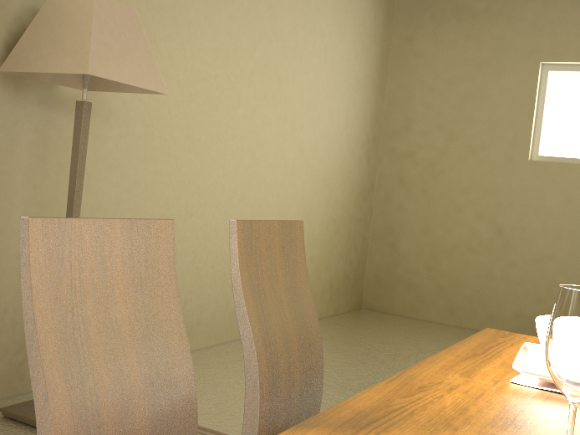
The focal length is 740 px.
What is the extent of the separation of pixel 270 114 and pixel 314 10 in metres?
0.98

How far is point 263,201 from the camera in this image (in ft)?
17.1

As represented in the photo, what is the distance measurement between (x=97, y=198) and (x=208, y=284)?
120cm

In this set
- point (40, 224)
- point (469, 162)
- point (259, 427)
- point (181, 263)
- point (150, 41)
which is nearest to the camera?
point (40, 224)

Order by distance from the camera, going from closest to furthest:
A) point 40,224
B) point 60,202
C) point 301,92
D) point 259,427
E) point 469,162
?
point 40,224 < point 259,427 < point 60,202 < point 301,92 < point 469,162

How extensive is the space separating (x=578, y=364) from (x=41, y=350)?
28.4 inches

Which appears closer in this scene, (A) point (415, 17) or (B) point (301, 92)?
(B) point (301, 92)

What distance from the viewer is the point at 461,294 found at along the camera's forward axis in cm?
664

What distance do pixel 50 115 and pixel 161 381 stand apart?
2.40m

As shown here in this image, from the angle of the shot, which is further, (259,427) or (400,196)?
(400,196)

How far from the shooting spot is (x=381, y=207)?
701 cm

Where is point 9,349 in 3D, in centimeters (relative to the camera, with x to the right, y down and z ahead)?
(-127, 59, 334)

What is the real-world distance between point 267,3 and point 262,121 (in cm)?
78

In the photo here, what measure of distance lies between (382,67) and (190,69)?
2979 millimetres

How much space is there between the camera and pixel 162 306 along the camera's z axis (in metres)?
1.33

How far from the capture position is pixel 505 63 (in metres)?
6.49

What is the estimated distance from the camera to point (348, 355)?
5040 mm

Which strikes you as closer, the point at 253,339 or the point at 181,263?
the point at 253,339

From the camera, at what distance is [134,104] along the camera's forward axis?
3891 mm

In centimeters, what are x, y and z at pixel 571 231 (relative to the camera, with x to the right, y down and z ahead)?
(235, 11, 622)

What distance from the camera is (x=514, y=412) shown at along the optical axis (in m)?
1.16

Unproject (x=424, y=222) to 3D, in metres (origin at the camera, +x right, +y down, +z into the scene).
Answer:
(1.24, 0.05, 6.81)

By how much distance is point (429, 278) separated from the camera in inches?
267
